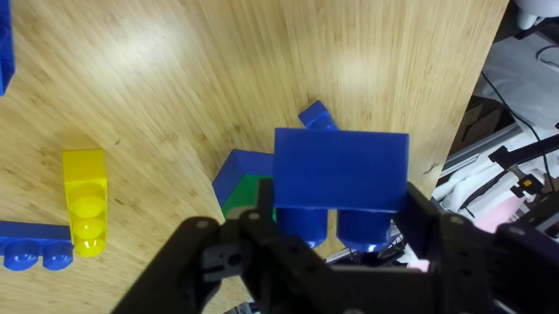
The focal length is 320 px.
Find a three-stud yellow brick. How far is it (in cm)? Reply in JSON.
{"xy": [82, 162], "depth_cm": 28.1}
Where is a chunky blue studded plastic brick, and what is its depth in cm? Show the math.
Pixel: (340, 168)
Edges: (273, 167), (406, 173)
Size in the image = √((406 - 273)² + (173 - 167)²) = 133 px
Physical size ≈ 6.1 cm
Distance from the camera = focal length × physical size / size in the image = 320 × 6.1 / 133 = 14.7 cm
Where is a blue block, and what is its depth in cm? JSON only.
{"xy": [29, 240], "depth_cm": 31.8}
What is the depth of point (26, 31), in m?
0.206
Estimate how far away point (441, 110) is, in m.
0.510
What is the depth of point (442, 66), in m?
0.424
